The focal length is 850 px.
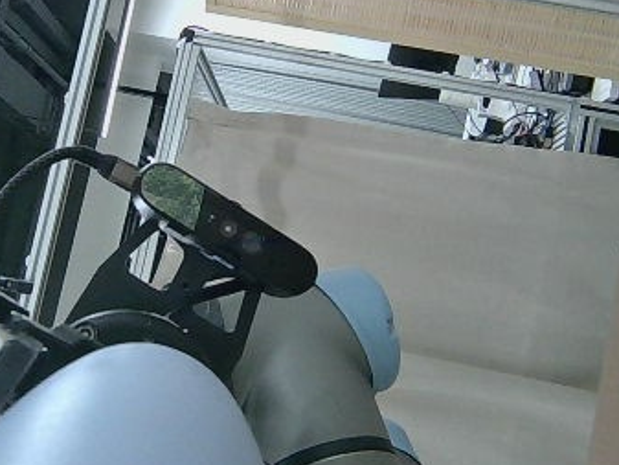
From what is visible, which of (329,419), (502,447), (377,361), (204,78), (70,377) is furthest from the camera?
(204,78)

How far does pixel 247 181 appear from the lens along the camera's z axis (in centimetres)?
199.7

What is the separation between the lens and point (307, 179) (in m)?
1.987

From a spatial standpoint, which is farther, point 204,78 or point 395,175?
point 204,78

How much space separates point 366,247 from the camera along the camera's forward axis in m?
1.959

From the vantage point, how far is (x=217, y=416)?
16.4cm

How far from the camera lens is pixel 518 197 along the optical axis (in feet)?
6.342

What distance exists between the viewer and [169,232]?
1.253 ft

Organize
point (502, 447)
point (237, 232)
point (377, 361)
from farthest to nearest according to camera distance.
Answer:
point (502, 447), point (377, 361), point (237, 232)

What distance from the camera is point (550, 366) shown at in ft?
6.288

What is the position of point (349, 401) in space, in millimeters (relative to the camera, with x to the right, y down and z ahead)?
(20, 87, 448)

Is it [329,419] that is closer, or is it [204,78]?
[329,419]

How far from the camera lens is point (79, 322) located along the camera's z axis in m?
0.347

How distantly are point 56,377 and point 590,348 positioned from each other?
1.870 meters

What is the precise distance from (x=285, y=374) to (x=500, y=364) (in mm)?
1546

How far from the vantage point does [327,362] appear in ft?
1.514

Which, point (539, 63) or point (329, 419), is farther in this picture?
point (539, 63)

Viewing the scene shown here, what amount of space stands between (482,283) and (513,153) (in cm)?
29.9

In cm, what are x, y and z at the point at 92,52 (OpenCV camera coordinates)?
(-35.5, -29.6, 135.2)

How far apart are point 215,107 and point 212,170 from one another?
153 mm

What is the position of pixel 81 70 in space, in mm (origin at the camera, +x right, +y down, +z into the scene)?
(-371, -264, 1345)

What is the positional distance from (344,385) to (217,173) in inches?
62.19

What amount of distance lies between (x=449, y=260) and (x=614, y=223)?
353 millimetres
